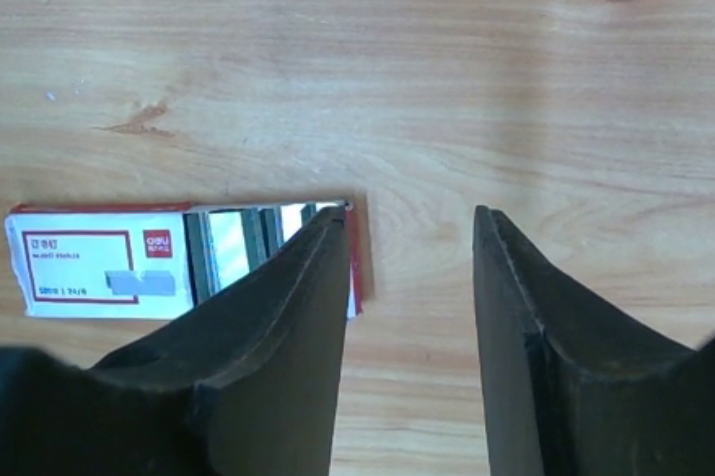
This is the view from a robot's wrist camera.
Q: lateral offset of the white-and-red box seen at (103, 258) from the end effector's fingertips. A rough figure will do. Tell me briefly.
Should be 4 inches left.
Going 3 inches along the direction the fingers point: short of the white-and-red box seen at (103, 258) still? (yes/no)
no
